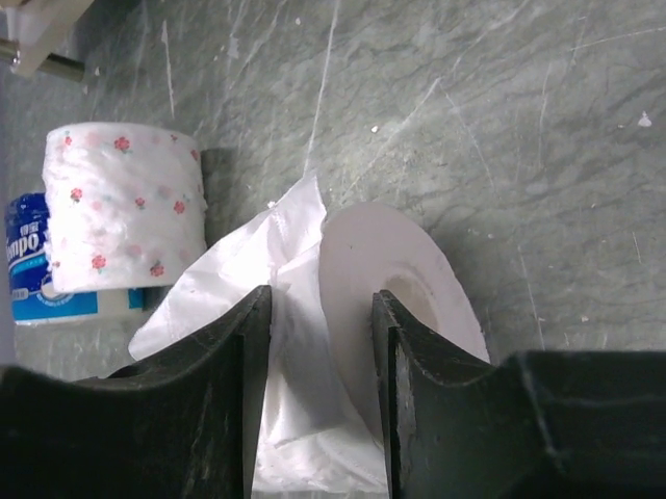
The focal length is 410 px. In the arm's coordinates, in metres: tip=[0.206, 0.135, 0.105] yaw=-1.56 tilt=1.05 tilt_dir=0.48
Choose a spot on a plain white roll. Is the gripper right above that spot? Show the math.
Plain white roll: at (376, 250)
Spot straight below the gripper: (332, 292)
Error right in the picture: about 0.008 m
Error up in the picture: about 0.016 m
Picture right, in the arm's axes = (cos(yaw), sin(yaw)) = (cos(-1.56), sin(-1.56)) = (0.011, -1.000)
Picture up, in the arm's axes = (-sin(yaw), cos(yaw)) = (1.000, 0.011)
Move = error right * picture right + error up * picture up = 0.008 * (0.011, -1.000) + 0.016 * (1.000, 0.011) = (0.016, -0.008) m
Target = tip + move = (0.206, 0.135) + (0.016, -0.008) = (0.222, 0.127) m
Length of the move = sqrt(0.016^2 + (-0.008)^2) = 0.018 m
Lined up (within 0.02 m)? 0.018 < 0.02, so yes
